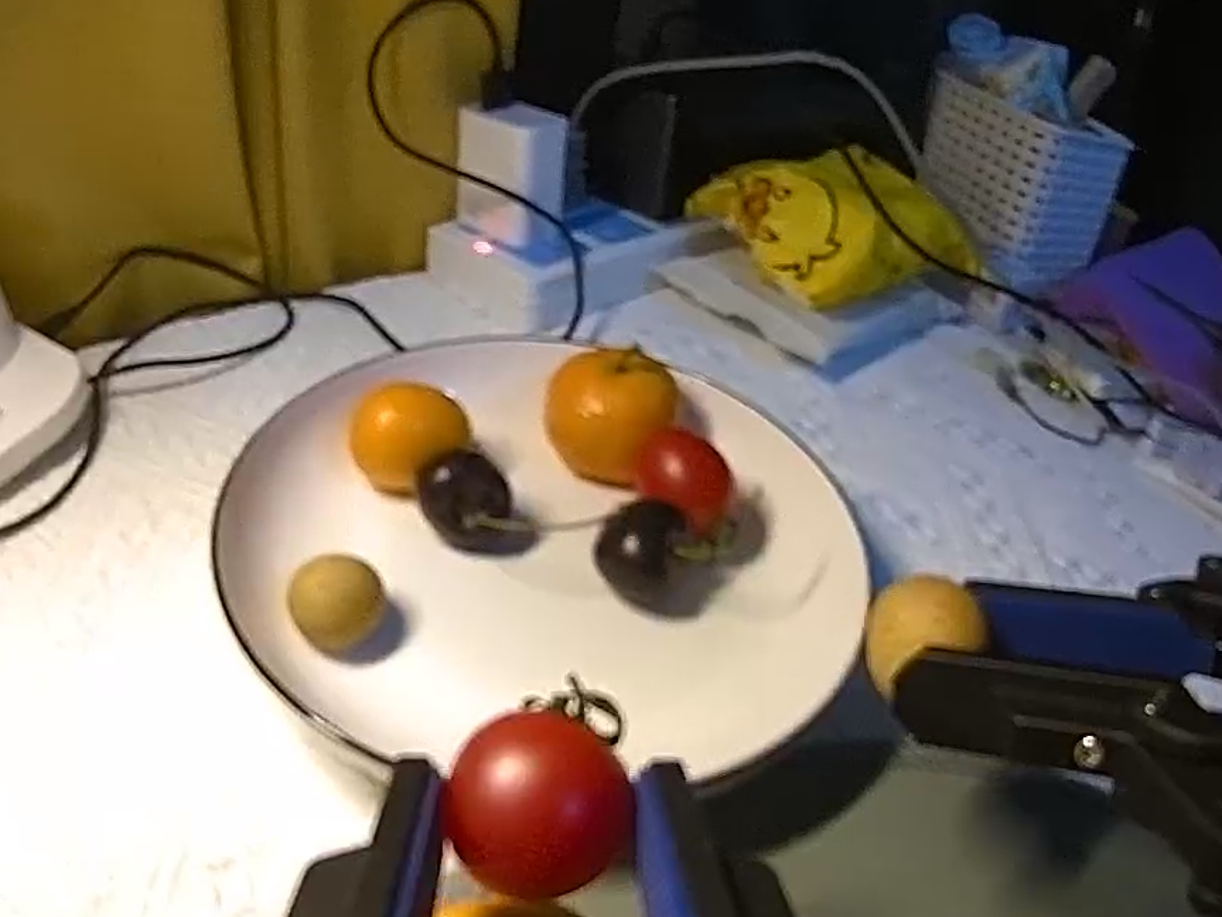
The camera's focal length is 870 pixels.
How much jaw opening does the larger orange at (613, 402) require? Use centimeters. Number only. 3.6
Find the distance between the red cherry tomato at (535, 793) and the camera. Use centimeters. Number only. 11.2
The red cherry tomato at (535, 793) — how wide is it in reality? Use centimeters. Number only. 2.5
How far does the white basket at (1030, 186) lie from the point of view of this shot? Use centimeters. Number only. 37.8
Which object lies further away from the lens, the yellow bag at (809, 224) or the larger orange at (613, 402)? yellow bag
